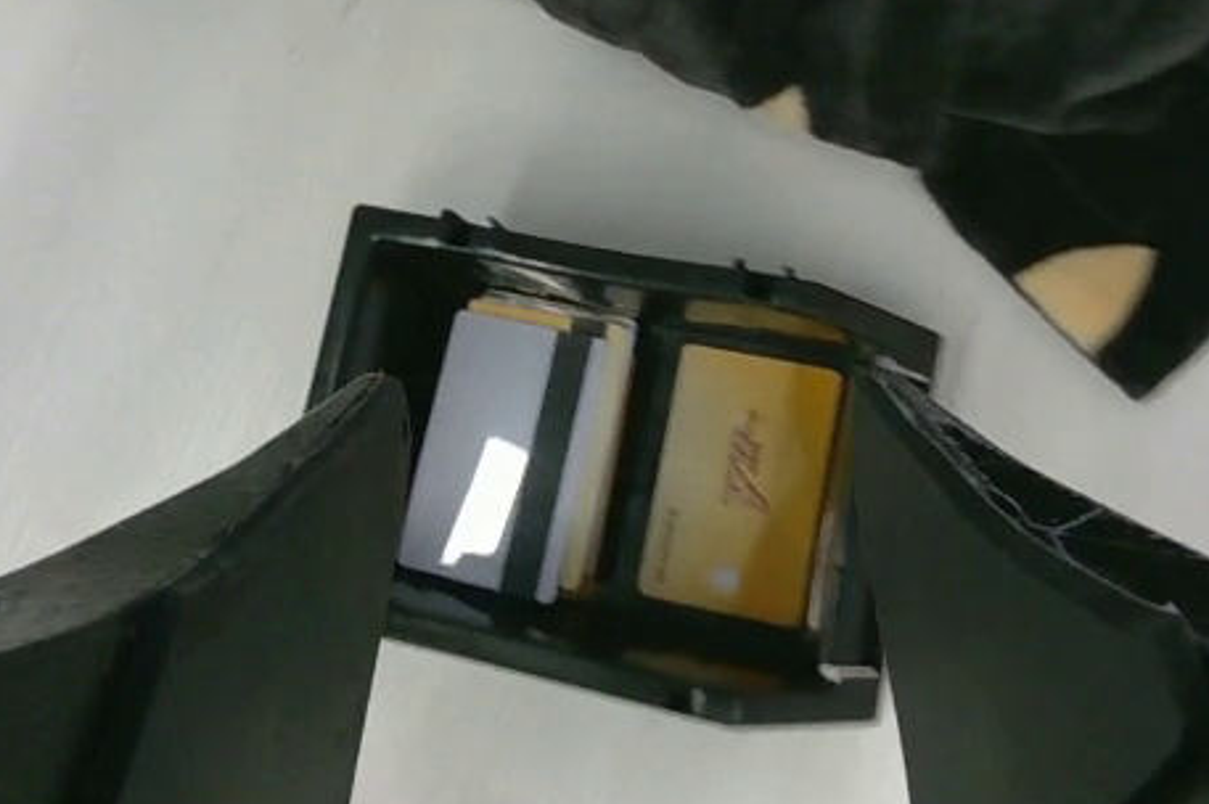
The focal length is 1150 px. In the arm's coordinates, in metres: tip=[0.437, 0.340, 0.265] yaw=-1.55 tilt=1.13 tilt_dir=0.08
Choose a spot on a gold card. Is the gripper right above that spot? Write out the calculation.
Gold card: pixel (739, 493)
Going straight down, the gripper lands at: (731, 485)
Gap right in the image ~ 0.003 m
Gap up in the image ~ -0.003 m
Image right, in the arm's axes = (cos(yaw), sin(yaw)) = (cos(-1.55), sin(-1.55)) = (0.021, -1.000)
Image up, in the arm's axes = (-sin(yaw), cos(yaw)) = (1.000, 0.021)
Move = gap right * image right + gap up * image up = 0.003 * (0.021, -1.000) + (-0.003) * (1.000, 0.021) = (-0.003, -0.003) m
Goal = tip + move = (0.437, 0.340) + (-0.003, -0.003) = (0.434, 0.337) m
Length of the move = sqrt((-0.003)**2 + (-0.003)**2) = 0.004 m
Lined up (within 0.02 m)? 0.004 < 0.02, so yes
